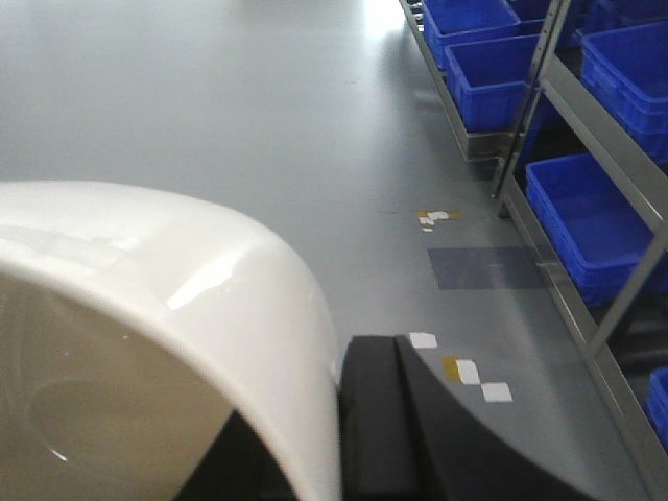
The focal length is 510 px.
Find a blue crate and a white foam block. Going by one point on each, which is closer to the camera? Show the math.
Blue crate: at (599, 237), depth ≈ 138.4 cm
White foam block: at (497, 391), depth ≈ 121.6 cm
Depths: 121.6 < 138.4
Answer: white foam block
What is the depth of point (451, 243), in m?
1.589
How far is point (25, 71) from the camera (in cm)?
233.3
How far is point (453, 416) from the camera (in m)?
0.083
